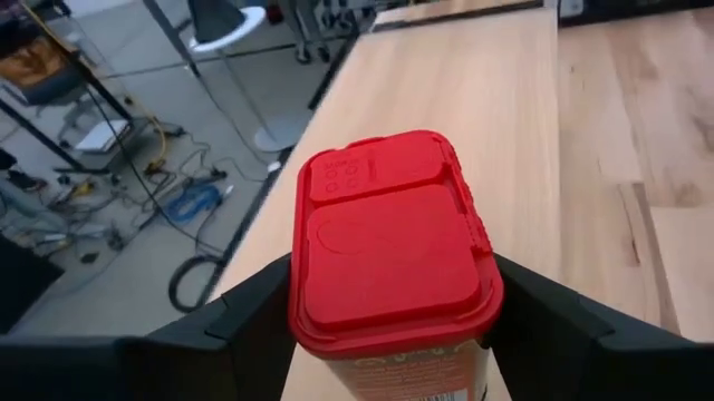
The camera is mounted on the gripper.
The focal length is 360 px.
- what depth is the lid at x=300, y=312 at
(Unit: cm)
= 8.3
- gripper to the lid: go left or go right?
= left
